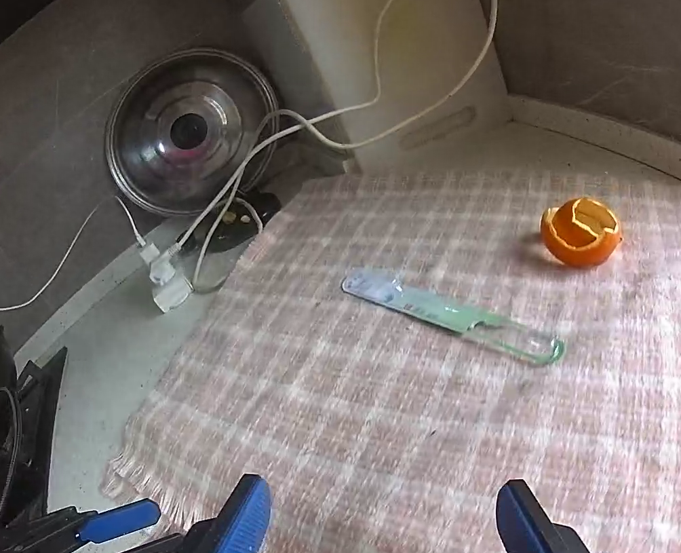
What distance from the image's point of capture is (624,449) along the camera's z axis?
194 mm

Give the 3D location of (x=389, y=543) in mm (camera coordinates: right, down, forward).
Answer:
(28, 158, 212)

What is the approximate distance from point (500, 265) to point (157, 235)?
0.66 meters

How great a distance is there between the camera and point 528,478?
0.21m

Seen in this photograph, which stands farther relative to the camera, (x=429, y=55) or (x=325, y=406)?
(x=429, y=55)

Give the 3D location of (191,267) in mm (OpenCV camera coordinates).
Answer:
(-240, -22, 650)

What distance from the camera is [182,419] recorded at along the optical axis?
15.15 inches

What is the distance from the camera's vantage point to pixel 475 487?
0.721 feet

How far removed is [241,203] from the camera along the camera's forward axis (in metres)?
0.68

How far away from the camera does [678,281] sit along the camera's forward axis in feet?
0.89

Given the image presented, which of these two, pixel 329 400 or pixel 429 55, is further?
pixel 429 55

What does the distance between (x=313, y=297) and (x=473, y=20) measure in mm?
498

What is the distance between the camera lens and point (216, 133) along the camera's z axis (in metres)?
0.70

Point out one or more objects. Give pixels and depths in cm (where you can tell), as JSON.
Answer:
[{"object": "empty clear plastic wrapper", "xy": [454, 317]}, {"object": "pink checked cloth", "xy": [510, 408], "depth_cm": 25.5}, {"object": "orange peel", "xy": [582, 233], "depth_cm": 32.7}]

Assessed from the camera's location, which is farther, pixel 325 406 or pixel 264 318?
pixel 264 318

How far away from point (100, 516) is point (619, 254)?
1.512ft

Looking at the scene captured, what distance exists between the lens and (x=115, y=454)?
0.40 m

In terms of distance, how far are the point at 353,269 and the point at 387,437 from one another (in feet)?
0.71
